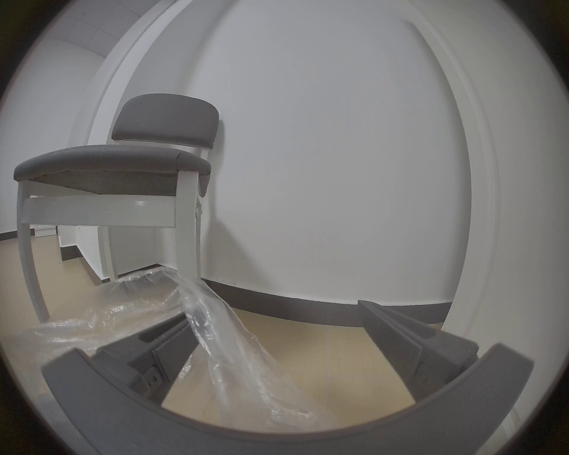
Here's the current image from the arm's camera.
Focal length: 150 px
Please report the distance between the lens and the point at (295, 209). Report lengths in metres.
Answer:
0.472 metres.
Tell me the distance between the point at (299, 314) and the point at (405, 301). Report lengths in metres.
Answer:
0.378 metres.
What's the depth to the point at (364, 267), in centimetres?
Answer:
44.0 centimetres.
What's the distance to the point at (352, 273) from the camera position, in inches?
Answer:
17.6 inches.
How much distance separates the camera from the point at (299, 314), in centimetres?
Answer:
48.4 centimetres.
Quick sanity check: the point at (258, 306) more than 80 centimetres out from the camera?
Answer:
No.
